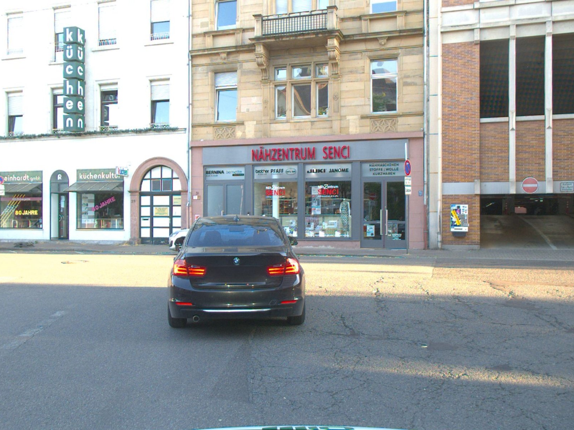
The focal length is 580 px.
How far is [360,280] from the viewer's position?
1217 centimetres

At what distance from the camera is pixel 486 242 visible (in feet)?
81.4

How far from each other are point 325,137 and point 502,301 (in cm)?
1612

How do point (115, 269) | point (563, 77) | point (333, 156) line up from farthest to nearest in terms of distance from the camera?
point (563, 77), point (333, 156), point (115, 269)

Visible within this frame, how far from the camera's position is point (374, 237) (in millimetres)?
28953

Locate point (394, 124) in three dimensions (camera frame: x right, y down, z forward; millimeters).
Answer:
(4466, -3606, 24255)

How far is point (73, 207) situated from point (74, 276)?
1601cm

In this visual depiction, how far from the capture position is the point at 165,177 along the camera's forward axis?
27.6m

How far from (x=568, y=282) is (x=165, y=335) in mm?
8788

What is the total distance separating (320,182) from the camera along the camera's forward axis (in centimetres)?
2865

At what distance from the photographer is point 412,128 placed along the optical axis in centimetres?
2397

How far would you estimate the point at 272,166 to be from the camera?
25840 millimetres

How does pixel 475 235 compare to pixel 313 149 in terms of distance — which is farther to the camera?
pixel 313 149

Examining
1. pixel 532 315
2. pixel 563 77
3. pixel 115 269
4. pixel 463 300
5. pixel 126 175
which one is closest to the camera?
pixel 532 315

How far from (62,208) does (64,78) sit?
6.29 metres

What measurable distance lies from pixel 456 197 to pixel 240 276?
1833 cm

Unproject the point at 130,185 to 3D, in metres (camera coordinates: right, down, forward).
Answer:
(-7.60, -1.37, 27.87)

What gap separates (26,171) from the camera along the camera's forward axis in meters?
29.6

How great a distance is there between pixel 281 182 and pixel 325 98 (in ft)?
17.2

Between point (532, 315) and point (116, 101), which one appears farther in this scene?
point (116, 101)

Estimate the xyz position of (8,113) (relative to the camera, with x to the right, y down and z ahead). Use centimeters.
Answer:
(-1460, -510, 3008)

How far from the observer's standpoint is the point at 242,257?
266 inches

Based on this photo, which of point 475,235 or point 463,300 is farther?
point 475,235
